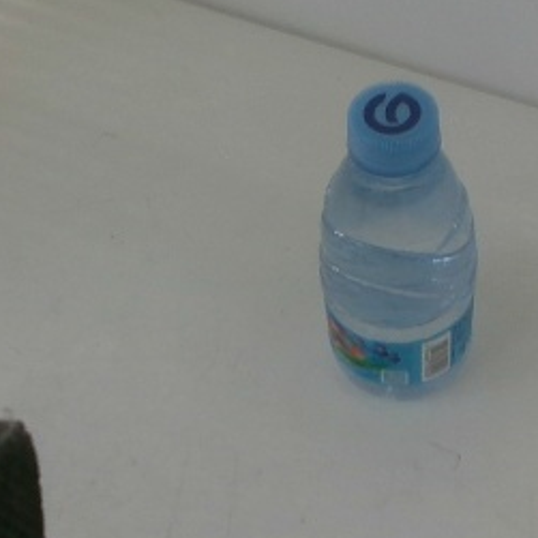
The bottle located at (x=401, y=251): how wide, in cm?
about 6 centimeters

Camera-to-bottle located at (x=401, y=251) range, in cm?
about 35 centimeters

